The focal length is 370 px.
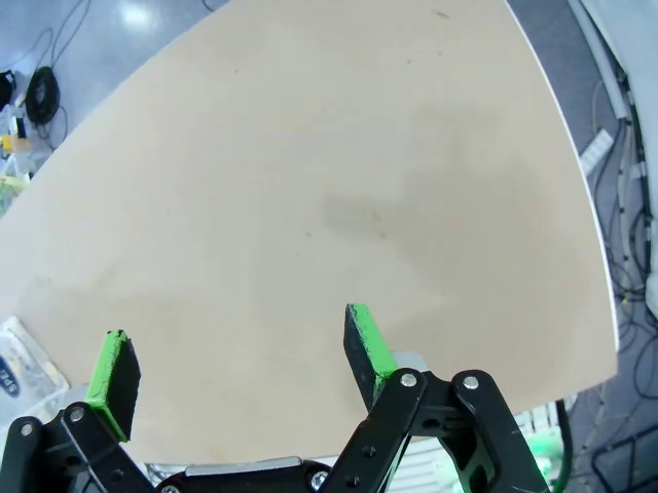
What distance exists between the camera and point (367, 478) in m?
0.068

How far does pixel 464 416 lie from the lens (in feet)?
0.296

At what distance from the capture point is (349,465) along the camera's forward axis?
0.071 meters
